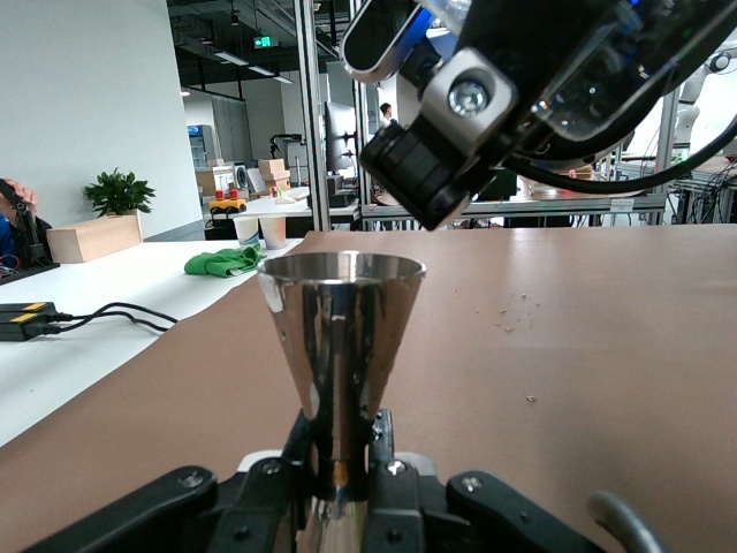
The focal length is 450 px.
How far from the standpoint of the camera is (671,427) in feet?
1.213

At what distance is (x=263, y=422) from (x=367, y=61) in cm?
32.7

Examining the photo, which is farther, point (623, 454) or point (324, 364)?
point (623, 454)

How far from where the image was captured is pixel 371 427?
122 mm

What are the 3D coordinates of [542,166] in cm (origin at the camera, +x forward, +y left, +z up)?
(21.2, -8.2, 5.5)

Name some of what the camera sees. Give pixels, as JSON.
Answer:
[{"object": "glass", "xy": [599, 81]}]

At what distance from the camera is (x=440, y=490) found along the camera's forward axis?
118mm

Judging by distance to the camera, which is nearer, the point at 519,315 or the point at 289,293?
the point at 289,293

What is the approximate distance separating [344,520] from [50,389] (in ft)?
1.767

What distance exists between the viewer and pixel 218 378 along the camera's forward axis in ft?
1.641

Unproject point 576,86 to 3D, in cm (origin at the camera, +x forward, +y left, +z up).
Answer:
(15.9, -7.3, 7.0)

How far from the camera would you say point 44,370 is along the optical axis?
0.562 m

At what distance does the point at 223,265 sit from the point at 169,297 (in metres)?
0.158

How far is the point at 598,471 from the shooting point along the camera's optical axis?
1.075 feet

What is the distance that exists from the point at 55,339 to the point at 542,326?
70.6cm

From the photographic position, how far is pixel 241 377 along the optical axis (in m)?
0.500

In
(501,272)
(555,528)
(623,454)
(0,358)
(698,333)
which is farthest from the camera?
(501,272)

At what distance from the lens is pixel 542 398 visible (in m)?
0.425
